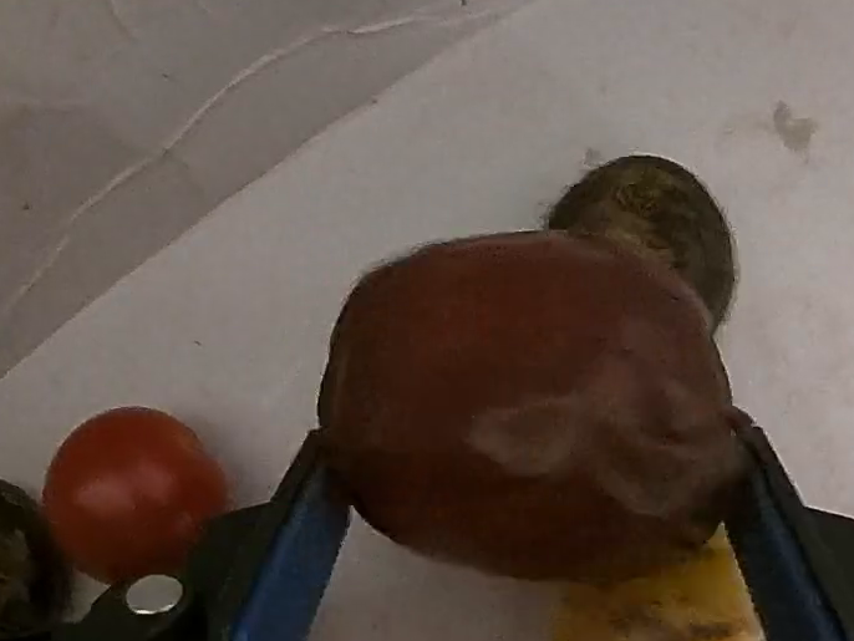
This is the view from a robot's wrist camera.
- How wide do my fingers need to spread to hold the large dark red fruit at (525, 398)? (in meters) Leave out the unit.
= 0.059
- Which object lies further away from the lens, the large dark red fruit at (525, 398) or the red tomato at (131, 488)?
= red tomato
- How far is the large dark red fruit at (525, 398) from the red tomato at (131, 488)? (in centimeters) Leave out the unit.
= 8.8
